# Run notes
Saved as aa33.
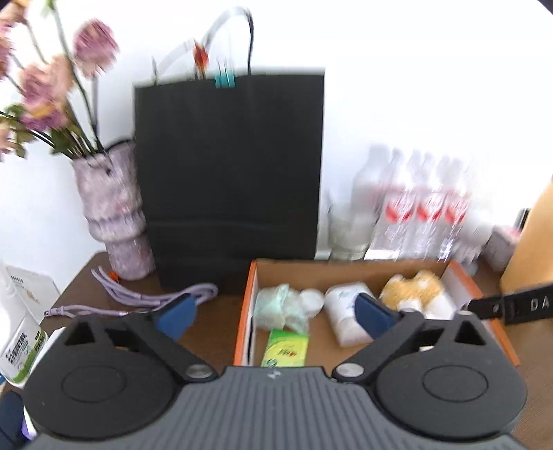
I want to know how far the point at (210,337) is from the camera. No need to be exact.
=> 330 millimetres
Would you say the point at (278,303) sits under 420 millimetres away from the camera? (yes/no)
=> yes
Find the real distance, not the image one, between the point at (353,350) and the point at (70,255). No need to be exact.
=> 689 millimetres
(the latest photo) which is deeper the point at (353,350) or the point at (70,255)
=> the point at (70,255)
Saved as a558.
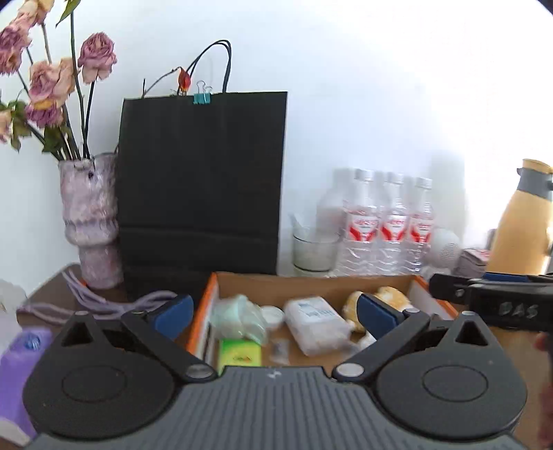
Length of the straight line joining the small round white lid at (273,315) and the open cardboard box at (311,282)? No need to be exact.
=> 73 millimetres
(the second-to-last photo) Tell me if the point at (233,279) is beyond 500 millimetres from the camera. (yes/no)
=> no
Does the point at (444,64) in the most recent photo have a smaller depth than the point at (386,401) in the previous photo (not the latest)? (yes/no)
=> no
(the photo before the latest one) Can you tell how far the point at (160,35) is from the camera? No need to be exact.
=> 301 millimetres
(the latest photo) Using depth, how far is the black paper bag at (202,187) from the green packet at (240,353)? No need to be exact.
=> 220 millimetres
